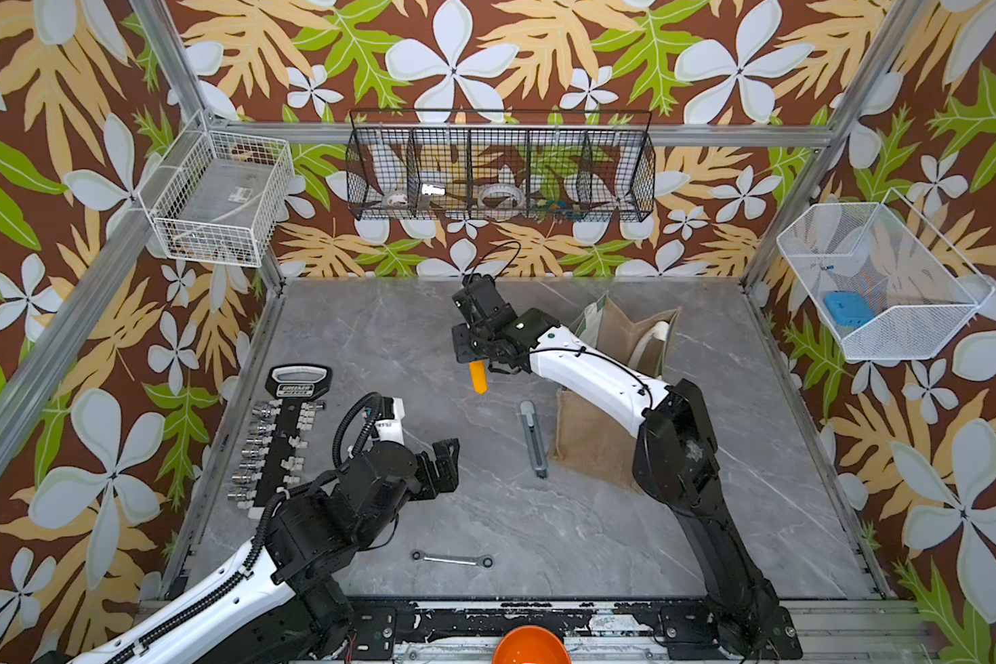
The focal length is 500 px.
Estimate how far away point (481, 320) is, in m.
0.737
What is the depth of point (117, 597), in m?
0.720
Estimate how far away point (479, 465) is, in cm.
92.4
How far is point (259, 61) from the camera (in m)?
0.860
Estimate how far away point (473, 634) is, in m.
0.767
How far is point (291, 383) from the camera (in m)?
1.025
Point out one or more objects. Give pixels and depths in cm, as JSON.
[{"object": "blue object in basket", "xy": [846, 308], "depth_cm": 82.4}, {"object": "small silver wrench", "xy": [484, 561], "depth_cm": 82.1}, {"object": "white wire basket", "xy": [215, 196], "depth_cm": 86.1}, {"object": "white mesh basket", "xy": [887, 287], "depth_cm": 83.1}, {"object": "black socket set rail", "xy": [270, 452], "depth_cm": 93.3}, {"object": "black wire basket", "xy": [538, 166], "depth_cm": 98.2}]
